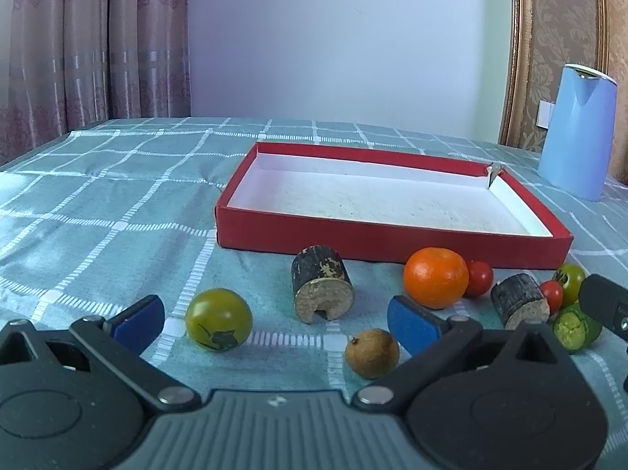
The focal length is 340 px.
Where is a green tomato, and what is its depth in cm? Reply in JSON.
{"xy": [219, 319], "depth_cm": 15.4}
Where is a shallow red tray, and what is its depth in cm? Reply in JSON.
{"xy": [387, 242], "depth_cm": 22.8}
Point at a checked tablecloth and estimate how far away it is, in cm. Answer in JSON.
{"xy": [72, 201], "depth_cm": 31.0}
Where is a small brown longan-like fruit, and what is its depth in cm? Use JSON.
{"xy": [372, 353], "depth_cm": 14.2}
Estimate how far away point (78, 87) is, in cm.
76.6
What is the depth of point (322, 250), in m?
0.199
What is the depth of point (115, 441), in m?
0.044
